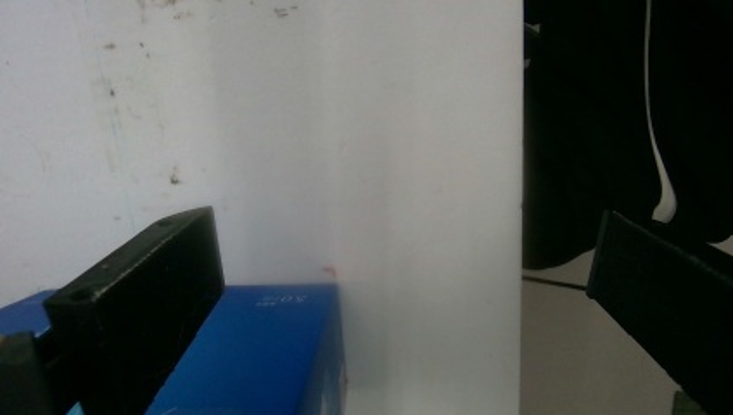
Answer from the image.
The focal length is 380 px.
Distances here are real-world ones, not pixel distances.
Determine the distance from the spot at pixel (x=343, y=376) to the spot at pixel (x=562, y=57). Approximately 34.9 centimetres.
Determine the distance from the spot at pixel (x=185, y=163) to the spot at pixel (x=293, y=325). Approximately 14.6 centimetres.
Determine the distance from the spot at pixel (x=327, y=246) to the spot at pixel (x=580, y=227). Approximately 24.4 centimetres.
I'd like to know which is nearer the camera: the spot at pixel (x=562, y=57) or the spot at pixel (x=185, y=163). The spot at pixel (x=185, y=163).
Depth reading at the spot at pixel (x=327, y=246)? Approximately 28.3 centimetres.
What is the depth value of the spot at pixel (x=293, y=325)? Approximately 22.7 centimetres.
